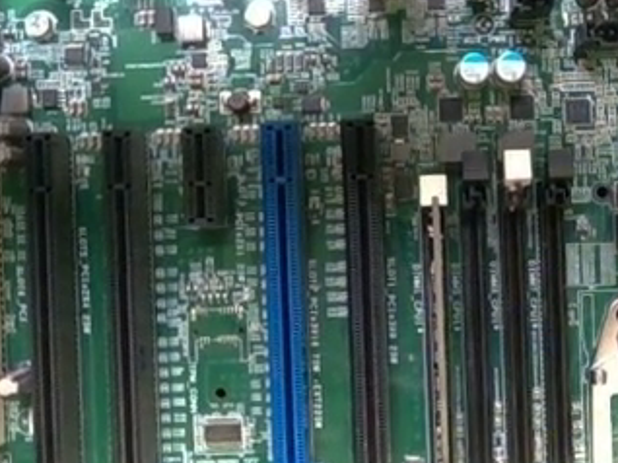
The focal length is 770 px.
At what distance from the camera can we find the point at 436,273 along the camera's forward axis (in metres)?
0.197

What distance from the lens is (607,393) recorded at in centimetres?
19.3

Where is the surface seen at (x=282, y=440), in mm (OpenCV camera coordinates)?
(-6, 52, 195)

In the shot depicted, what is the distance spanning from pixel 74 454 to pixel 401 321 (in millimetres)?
92

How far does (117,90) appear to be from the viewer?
0.210 metres

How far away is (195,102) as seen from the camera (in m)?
0.208

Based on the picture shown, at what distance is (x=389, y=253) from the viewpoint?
0.659 ft

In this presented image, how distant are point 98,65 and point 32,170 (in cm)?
3.3

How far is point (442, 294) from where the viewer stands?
0.197 metres

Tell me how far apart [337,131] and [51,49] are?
8.0 centimetres

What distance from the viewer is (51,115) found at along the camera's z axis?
0.696 ft

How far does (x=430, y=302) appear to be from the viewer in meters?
0.198

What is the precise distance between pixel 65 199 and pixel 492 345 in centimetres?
11.8

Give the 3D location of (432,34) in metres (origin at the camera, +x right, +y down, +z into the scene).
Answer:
(0.033, -0.052, 0.200)

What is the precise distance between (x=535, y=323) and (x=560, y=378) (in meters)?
0.015

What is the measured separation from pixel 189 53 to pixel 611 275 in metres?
0.126

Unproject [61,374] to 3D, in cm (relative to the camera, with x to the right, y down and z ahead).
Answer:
(-6.2, 3.6, 20.3)

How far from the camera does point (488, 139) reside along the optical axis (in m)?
0.197
